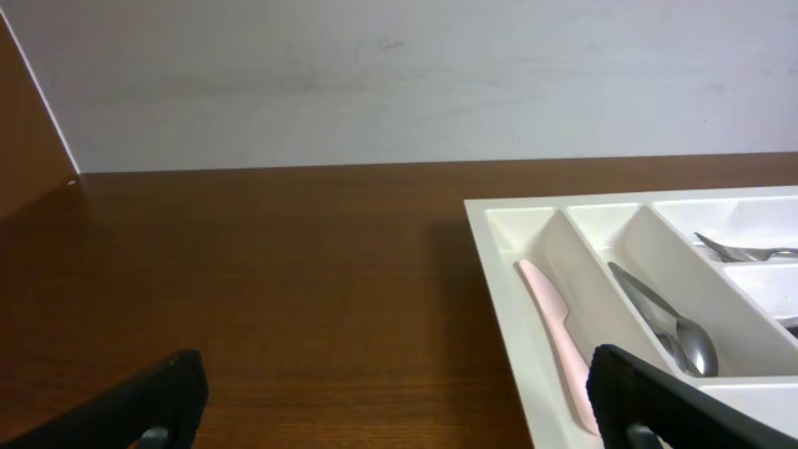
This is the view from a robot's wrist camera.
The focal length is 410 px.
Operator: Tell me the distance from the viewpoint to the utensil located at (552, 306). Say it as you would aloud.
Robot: Thirty-five centimetres
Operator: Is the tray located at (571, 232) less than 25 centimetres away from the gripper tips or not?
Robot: No
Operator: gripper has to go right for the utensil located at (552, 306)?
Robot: Yes
